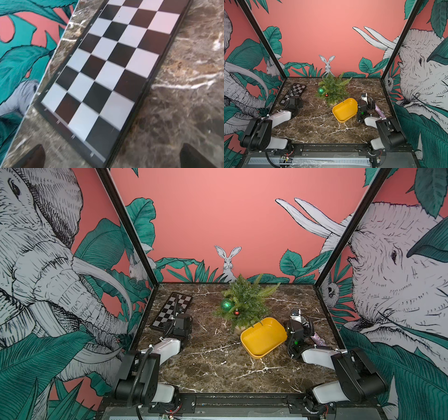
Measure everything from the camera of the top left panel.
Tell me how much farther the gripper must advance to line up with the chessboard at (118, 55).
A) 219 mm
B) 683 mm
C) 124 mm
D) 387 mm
C) 124 mm
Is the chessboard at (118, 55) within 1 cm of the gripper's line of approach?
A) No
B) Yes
A) No
